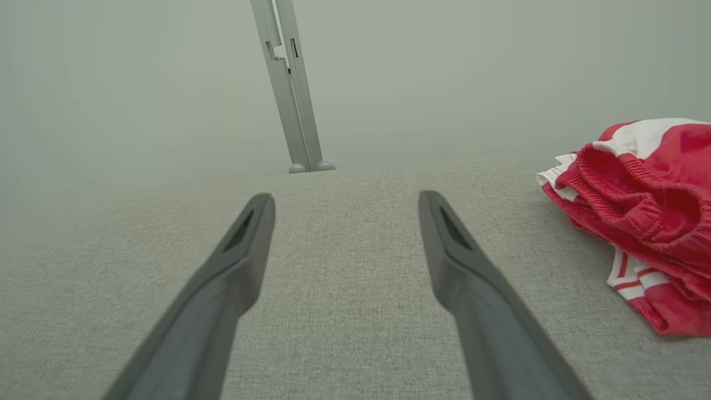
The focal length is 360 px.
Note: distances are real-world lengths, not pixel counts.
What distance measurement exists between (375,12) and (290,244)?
0.482 meters

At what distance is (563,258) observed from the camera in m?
0.279

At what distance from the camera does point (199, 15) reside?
648 mm

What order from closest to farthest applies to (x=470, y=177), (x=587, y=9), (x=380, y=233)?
1. (x=380, y=233)
2. (x=470, y=177)
3. (x=587, y=9)

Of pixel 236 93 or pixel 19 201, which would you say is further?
pixel 19 201

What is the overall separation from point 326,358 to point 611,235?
20.7 centimetres

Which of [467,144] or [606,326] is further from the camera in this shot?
[467,144]

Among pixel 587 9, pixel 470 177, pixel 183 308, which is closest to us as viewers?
pixel 183 308

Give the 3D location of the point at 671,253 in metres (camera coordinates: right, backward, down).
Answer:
(0.180, -0.214, 0.030)

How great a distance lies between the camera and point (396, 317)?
0.252 m

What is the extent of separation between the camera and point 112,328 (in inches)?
10.78

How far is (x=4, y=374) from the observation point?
0.249 meters

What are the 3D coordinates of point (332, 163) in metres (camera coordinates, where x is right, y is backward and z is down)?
(-0.051, -0.798, -0.081)

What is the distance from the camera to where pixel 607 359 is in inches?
8.38

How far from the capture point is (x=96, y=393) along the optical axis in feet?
0.755

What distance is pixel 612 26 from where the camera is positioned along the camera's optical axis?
1.975 feet

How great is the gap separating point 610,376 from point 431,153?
582 mm

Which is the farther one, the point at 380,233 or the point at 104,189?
the point at 104,189

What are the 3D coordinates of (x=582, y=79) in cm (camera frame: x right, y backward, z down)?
(40.4, -65.0, -21.6)

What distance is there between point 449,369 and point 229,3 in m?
0.684

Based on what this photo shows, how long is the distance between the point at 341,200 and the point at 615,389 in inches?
10.34

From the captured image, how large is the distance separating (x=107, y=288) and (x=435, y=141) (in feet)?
1.993

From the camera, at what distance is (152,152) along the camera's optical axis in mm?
824
